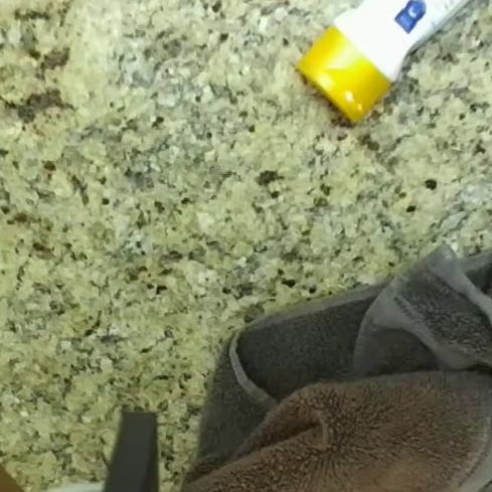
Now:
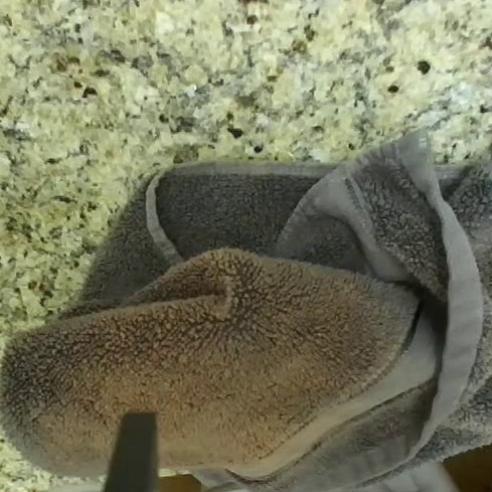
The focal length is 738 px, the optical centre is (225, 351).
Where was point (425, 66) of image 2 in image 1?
[432, 183]
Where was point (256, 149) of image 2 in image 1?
[310, 290]
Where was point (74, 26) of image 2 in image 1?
[136, 244]
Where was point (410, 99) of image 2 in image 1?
[428, 212]
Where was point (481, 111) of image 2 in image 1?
out of view
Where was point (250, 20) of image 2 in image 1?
[273, 195]
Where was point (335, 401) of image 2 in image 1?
[447, 491]
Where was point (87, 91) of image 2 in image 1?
[158, 288]
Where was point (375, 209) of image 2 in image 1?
[428, 316]
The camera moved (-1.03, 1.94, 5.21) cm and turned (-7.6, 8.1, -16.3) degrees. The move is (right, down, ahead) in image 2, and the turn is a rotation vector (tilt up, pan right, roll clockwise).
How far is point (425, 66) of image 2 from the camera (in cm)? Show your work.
Same point in image 1: (432, 183)
Lens distortion: small
Corrected for the turn = (432, 183) rotated by (7.6, -8.1, 16.3) degrees = (382, 136)
Disparity in y = 136 - 66 = 70 px
Pixels from centre = 136 - 351 = -215 px
Depth = (focal length × move down - pixels from centre × move ahead) / disparity = (738 × 1.94 - (-215) × 5.21) / 70 = (1431.72 - (-1120.15)) / 70 = 2551.87 / 70 = 36.5 cm
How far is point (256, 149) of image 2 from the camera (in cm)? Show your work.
Same point in image 1: (310, 290)
Lens distortion: small
Corrected for the turn = (310, 290) rotated by (7.6, -8.1, 16.3) degrees = (235, 204)
Disparity in y = 204 - 149 = 55 px
Pixels from centre = 204 - 351 = -147 px
Depth = (focal length × move down - pixels from centre × move ahead) / disparity = (738 × 1.94 - (-147) × 5.21) / 55 = (1431.72 - (-765.87)) / 55 = 2197.59 / 55 = 40.0 cm
